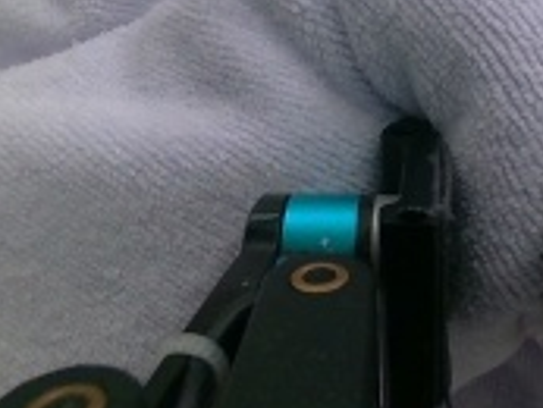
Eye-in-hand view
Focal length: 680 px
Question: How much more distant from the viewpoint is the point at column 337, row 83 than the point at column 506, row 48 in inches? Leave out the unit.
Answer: 1.2

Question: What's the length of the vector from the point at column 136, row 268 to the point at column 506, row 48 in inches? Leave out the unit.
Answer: 2.8

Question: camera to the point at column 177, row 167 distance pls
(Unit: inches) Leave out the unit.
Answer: 4.6

